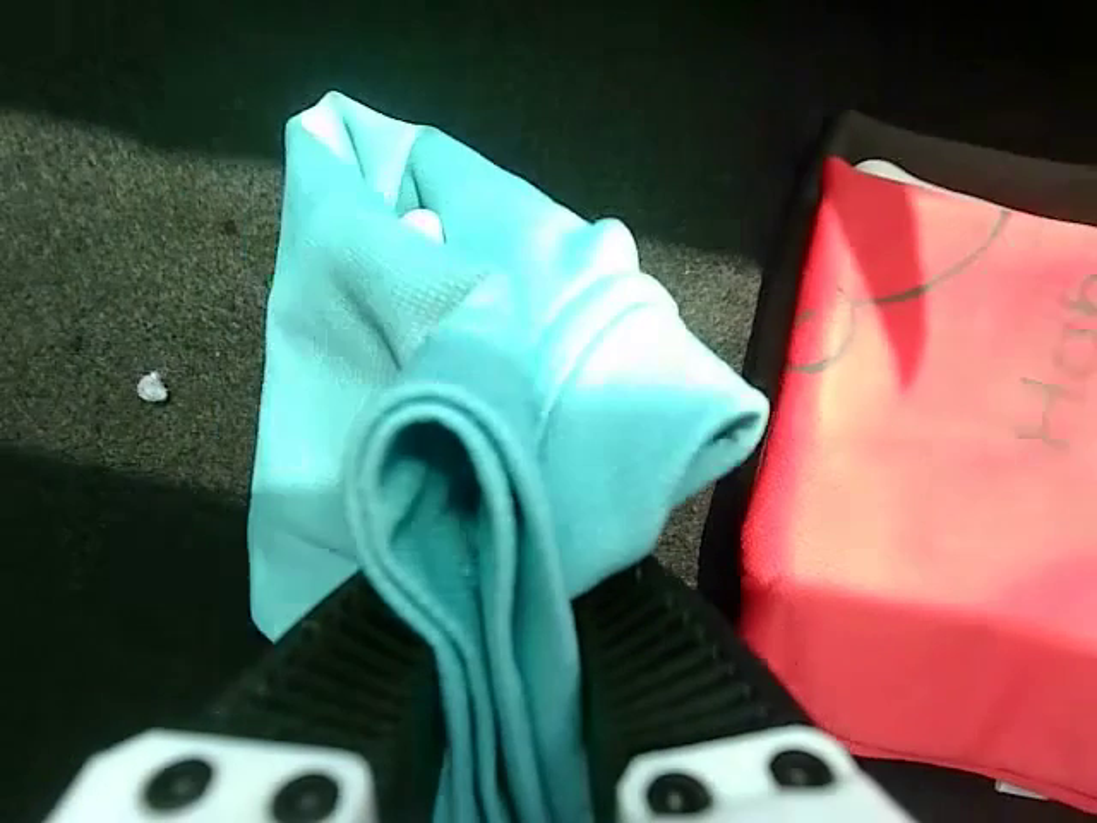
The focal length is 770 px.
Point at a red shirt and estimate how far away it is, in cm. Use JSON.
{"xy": [924, 515], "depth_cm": 19.2}
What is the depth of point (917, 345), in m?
0.193
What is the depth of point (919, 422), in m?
0.192
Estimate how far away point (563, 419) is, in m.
0.114
